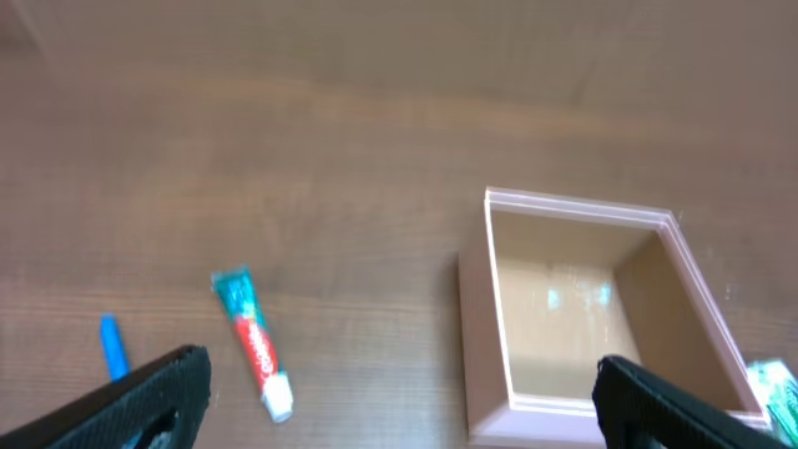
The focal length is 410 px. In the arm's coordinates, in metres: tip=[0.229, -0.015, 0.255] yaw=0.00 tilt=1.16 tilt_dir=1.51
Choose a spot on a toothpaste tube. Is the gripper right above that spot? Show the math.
Toothpaste tube: at (233, 287)
Where the gripper would land: below the image
Error right in the image: about -0.116 m
Error up in the image: about 0.160 m
Image right, in the arm's axes = (cos(yaw), sin(yaw)) = (cos(0.00), sin(0.00)) = (1.000, 0.000)
Image up, in the arm's axes = (-sin(yaw), cos(yaw)) = (0.000, 1.000)
Move = error right * image right + error up * image up = -0.116 * (1.000, 0.000) + 0.160 * (0.000, 1.000) = (-0.116, 0.160) m
Goal = tip + move = (0.229, -0.015) + (-0.116, 0.160) = (0.113, 0.145) m
Length of the move = sqrt((-0.116)^2 + 0.160^2) = 0.198 m
Lined up (within 0.02 m)? 0.198 >= 0.02, so no
